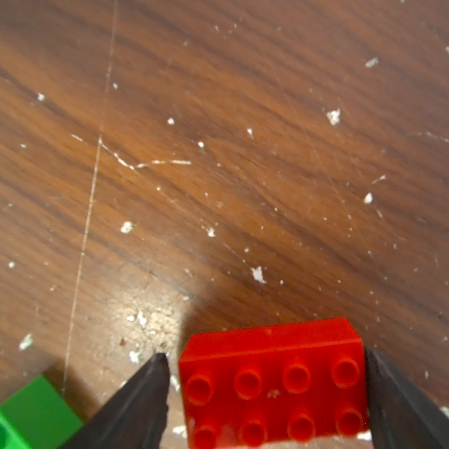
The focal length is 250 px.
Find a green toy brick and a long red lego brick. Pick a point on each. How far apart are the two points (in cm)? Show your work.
Green toy brick: pixel (33, 421), depth ≈ 9.2 cm
Long red lego brick: pixel (273, 383), depth ≈ 8.0 cm
Offset across the image ≈ 8.8 cm
Depth offset = 9.2 − 8.0 = 1.2 cm
Total distance = √(offset across the image² + depth offset²) = √(8.8² + 1.2²) = 8.9 cm
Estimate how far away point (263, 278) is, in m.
0.103
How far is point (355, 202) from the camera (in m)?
0.101
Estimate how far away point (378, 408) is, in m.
0.076
